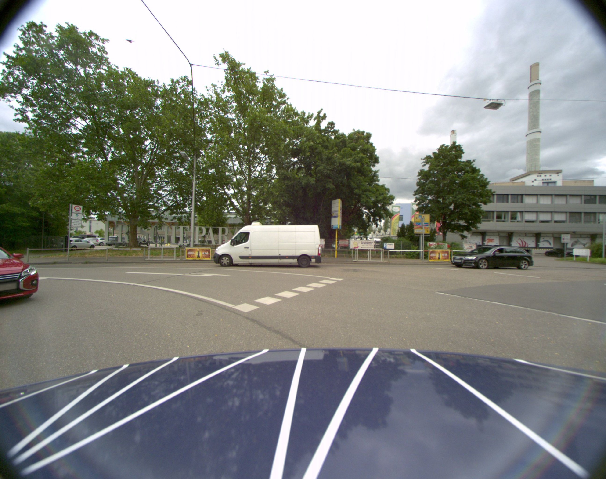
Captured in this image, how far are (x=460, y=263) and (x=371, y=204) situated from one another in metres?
8.17

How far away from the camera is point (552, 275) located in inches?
444

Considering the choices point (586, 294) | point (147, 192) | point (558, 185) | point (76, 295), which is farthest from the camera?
point (558, 185)

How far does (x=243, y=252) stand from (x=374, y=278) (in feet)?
22.8

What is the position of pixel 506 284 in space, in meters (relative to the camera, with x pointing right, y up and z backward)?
(7.98, -1.67, -8.41)

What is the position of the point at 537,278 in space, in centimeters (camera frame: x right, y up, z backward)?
(1111, -172, -1012)

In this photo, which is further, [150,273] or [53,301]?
[150,273]

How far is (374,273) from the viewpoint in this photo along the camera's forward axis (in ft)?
34.9

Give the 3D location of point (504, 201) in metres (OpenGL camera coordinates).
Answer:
(40.32, 8.13, -42.76)

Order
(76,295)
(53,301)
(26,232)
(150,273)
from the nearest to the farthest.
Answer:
(53,301)
(76,295)
(150,273)
(26,232)

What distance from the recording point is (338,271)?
36.8 feet

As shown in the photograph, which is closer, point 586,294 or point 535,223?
point 586,294

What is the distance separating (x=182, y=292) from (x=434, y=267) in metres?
14.6

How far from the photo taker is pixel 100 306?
516 cm

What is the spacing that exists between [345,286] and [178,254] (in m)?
17.9

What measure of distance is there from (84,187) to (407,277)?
25.5 meters

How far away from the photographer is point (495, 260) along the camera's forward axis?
12.7 metres

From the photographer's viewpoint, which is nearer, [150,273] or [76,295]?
[76,295]

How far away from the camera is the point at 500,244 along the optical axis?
41715mm

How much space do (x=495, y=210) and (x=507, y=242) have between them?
8136 mm

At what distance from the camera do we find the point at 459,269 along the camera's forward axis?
43.6ft

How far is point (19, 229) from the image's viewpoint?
23162mm

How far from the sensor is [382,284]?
7838 millimetres
